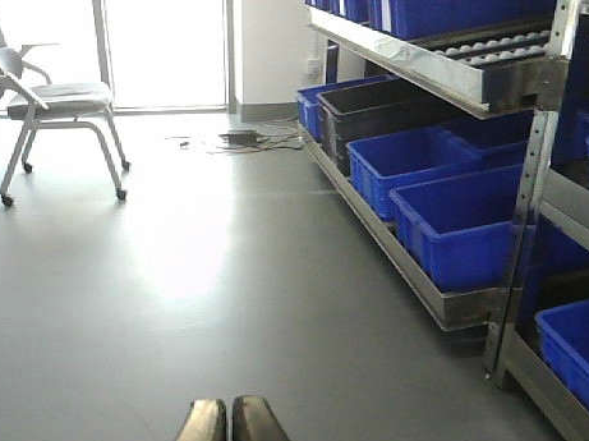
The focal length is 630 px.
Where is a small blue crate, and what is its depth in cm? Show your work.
Location: (414, 156)
Edges: (357, 189), (448, 135)
Span in pixels = √((448 − 357)² + (189 − 135)²) = 106 px
Physical span ≈ 35.1 cm
Distance from the camera = focal length × physical span ÷ span in pixels = 630 × 35.1 ÷ 106 = 208.6 cm
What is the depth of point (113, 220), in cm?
270.5
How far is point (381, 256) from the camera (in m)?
2.300
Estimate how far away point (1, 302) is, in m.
2.102
